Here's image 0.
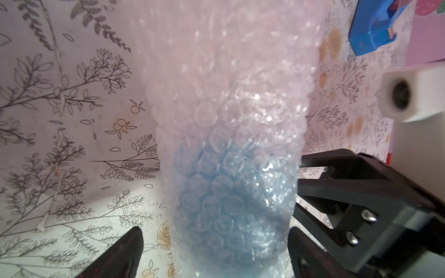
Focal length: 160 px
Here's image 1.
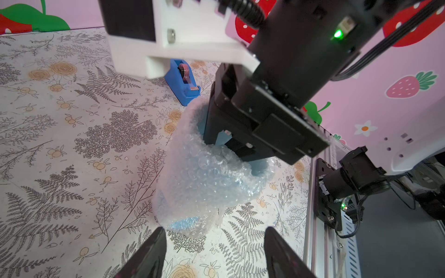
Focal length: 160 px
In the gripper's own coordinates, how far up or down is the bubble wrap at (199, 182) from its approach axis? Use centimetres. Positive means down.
-0.4
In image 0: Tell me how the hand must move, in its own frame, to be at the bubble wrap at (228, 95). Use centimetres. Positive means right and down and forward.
0.4, -7.6, -0.1
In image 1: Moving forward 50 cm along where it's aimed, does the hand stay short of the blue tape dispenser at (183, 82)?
no
